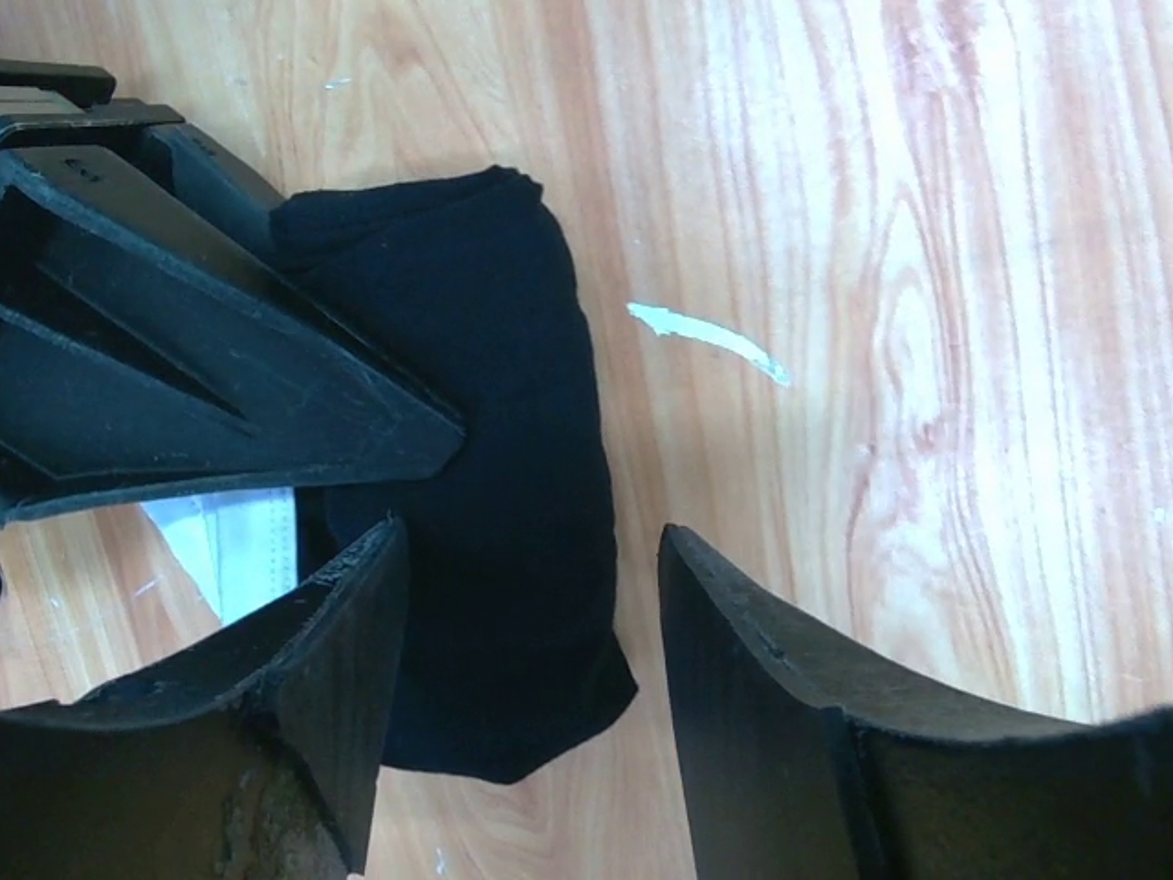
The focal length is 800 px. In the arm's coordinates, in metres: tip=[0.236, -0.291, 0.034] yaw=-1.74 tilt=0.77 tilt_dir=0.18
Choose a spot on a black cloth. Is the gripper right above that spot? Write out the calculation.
Black cloth: pixel (431, 257)
Spot straight below the gripper: (532, 540)
Offset right in the image ≈ -0.017 m
Offset up in the image ≈ 0.052 m
Image right, in the arm's axes = (cos(yaw), sin(yaw)) = (cos(-1.74), sin(-1.74)) = (-0.168, -0.986)
Image up, in the arm's axes = (-sin(yaw), cos(yaw)) = (0.986, -0.168)
Move = offset right × image right + offset up × image up = -0.017 × (-0.168, -0.986) + 0.052 × (0.986, -0.168) = (0.054, 0.008) m
Goal = tip + move = (0.236, -0.291) + (0.054, 0.008) = (0.290, -0.283) m
Length of the move = √(0.054² + 0.008²) = 0.055 m
Lined up (within 0.02 m)? 0.055 ≥ 0.02, so no
